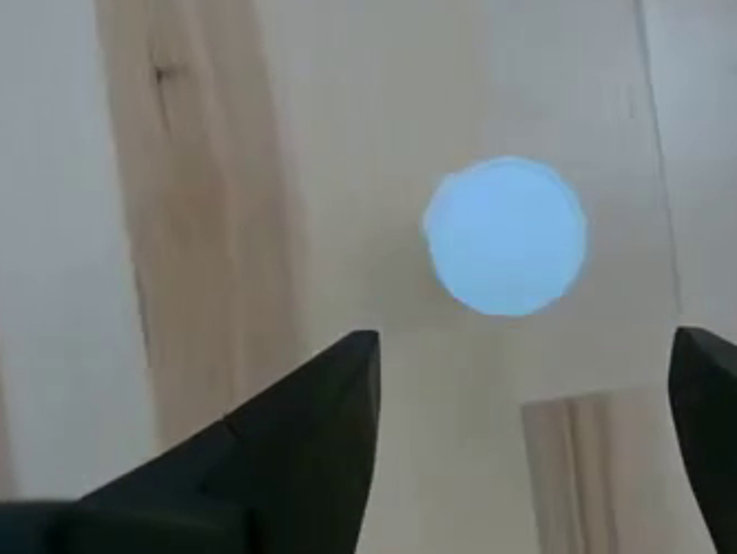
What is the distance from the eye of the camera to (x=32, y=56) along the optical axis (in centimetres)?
18.3

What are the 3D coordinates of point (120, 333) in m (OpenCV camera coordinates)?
(-0.059, 0.013, 0.185)

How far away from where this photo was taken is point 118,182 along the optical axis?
18.3cm

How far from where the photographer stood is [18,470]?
0.190 meters

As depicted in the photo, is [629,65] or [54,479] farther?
[54,479]

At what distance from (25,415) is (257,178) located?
0.265 feet

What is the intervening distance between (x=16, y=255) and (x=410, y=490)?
0.112m

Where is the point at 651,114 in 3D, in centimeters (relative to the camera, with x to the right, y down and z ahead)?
(7.0, -4.0, 16.9)

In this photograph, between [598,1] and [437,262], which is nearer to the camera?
[437,262]

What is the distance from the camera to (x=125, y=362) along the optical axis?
7.30 inches

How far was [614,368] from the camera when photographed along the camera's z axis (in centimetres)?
17.4

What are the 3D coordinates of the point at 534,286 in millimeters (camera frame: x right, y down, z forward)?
(27, 2, 114)

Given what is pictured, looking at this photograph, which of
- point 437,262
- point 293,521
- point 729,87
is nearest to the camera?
point 293,521

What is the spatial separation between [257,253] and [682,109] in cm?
11.0

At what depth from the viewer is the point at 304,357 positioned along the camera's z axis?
181 millimetres

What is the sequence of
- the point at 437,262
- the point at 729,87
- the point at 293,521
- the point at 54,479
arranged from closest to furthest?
1. the point at 293,521
2. the point at 437,262
3. the point at 729,87
4. the point at 54,479

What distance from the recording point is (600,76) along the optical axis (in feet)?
0.556

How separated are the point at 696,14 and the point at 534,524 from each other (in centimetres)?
13.2

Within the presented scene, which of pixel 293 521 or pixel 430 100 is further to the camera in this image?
pixel 430 100

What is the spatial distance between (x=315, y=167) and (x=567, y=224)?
0.264 ft

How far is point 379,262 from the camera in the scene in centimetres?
17.8

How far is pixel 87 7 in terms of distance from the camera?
0.181 metres
